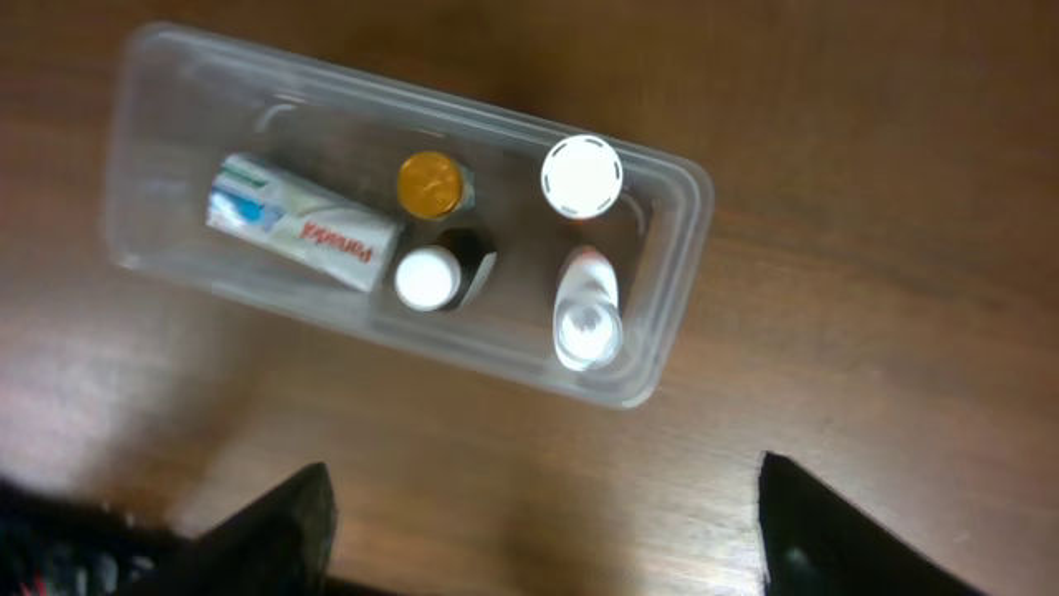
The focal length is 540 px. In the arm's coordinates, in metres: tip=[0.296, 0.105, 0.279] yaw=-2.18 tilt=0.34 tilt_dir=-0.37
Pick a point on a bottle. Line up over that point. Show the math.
Bottle: at (586, 325)
Going straight down, the gripper lands at: (553, 340)
Gap right in the picture ≈ 0.014 m
Gap up in the picture ≈ 0.008 m
Picture right, in the arm's axes = (cos(yaw), sin(yaw)) = (cos(-2.18), sin(-2.18)) = (-0.572, -0.820)
Picture up, in the arm's axes = (-sin(yaw), cos(yaw)) = (0.820, -0.572)
Move = gap right × picture right + gap up × picture up = 0.014 × (-0.572, -0.820) + 0.008 × (0.820, -0.572) = (-0.001, -0.016) m
New position = tip + move = (0.296, 0.105) + (-0.001, -0.016) = (0.295, 0.089) m
Length of the move = √((-0.001)² + (-0.016)²) = 0.016 m
Already lined up (within 0.02 m)? 0.016 < 0.02, so yes
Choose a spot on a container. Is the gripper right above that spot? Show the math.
Container: at (222, 98)
Going straight down, the gripper lands at: (553, 340)
Gap right in the picture ≈ -0.245 m
Gap up in the picture ≈ 0.146 m
Picture right, in the arm's axes = (cos(yaw), sin(yaw)) = (cos(-2.18), sin(-2.18)) = (-0.572, -0.820)
Picture up, in the arm's axes = (-sin(yaw), cos(yaw)) = (0.820, -0.572)
Move = gap right × picture right + gap up × picture up = -0.245 × (-0.572, -0.820) + 0.146 × (0.820, -0.572) = (0.260, 0.117) m
New position = tip + move = (0.296, 0.105) + (0.260, 0.117) = (0.556, 0.222) m
Length of the move = √(0.260² + 0.117²) = 0.285 m
Lined up (within 0.02 m)? 0.285 ≥ 0.02, so no
